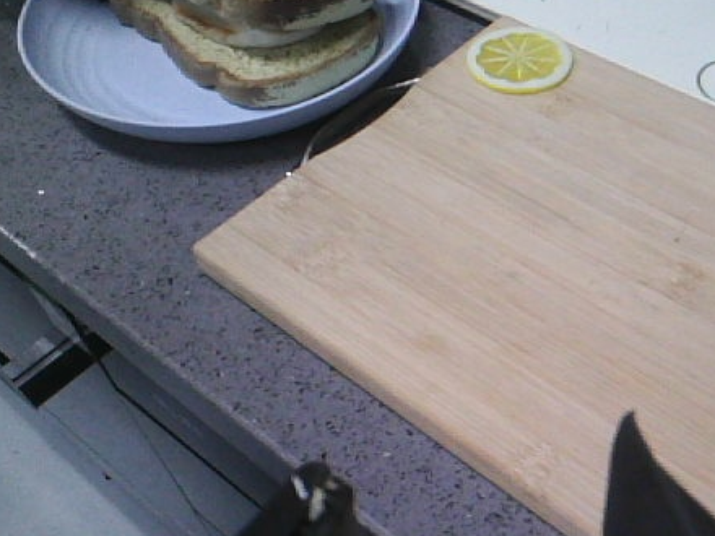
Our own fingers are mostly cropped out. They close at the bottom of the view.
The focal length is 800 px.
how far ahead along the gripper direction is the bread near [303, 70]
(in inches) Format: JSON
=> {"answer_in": 13.9}
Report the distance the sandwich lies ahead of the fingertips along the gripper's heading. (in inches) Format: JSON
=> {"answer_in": 13.4}
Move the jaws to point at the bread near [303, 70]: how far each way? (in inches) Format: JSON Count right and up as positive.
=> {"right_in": -3.5, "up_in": 1.3}
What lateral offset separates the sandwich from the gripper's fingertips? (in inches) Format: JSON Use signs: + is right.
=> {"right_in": -4.2}
